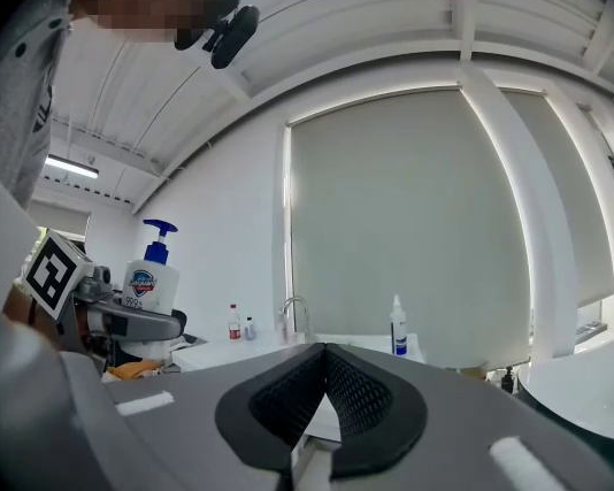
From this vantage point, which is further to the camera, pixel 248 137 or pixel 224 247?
pixel 248 137

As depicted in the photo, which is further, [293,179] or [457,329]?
[293,179]

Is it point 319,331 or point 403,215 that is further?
point 319,331

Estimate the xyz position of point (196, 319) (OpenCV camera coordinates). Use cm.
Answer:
(-99.8, 63.5, 135.2)

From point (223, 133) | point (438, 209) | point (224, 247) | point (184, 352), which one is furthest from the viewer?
point (223, 133)

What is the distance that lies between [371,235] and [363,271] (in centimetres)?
22.6

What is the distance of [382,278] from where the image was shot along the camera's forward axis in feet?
3.007

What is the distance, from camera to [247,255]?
1.152 metres

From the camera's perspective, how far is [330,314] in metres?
1.019

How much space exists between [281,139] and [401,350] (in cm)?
161.3

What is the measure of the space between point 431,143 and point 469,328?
3.829 ft

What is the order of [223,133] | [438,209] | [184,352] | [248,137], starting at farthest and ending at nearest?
[223,133]
[248,137]
[438,209]
[184,352]

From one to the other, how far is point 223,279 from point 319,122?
150.1 cm

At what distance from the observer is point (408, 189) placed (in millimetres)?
926

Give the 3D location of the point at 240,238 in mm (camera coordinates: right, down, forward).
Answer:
(-471, -51, 1214)

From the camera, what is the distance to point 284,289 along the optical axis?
112.5 cm

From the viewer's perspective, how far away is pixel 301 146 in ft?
4.497

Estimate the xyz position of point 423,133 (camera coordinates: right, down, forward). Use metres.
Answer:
(0.772, -0.780, 0.922)

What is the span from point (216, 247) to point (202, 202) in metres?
0.582

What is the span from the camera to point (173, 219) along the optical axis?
1918mm

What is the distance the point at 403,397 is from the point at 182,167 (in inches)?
116.47

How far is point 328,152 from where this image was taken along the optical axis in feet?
4.057

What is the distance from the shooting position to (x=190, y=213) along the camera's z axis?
5.525 feet
